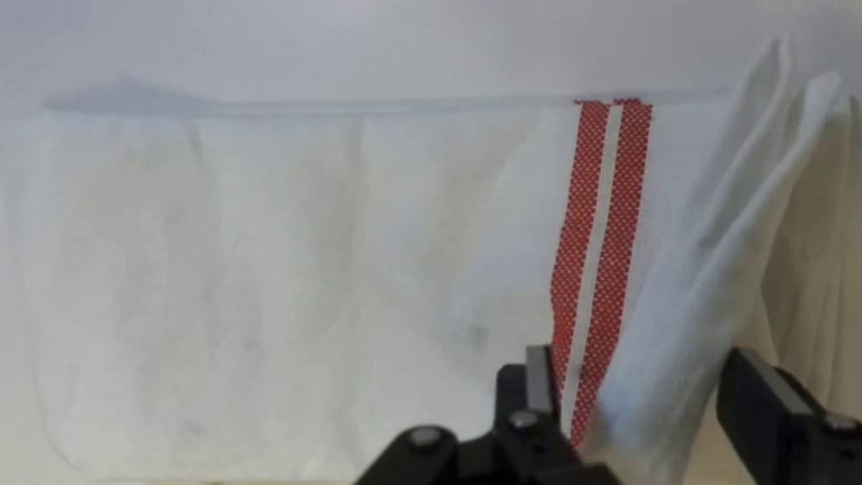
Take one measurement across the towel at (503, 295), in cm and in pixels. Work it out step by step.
Actual span ~ 34.2 cm
Edge pixels: (26, 337), (840, 266)
Span in the image = sqrt((840 - 26)**2 + (337 - 266)**2) = 817 px
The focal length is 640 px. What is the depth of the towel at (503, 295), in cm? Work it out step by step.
Distance from the camera = focal length * actual span / span in the image = 640 * 34.2 / 817 = 26.8 cm
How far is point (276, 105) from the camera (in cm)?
24.8
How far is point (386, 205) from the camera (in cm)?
24.8
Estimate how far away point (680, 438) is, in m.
0.170
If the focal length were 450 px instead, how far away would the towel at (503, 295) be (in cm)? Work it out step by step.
Distance from the camera = focal length * actual span / span in the image = 450 * 34.2 / 817 = 18.8 cm
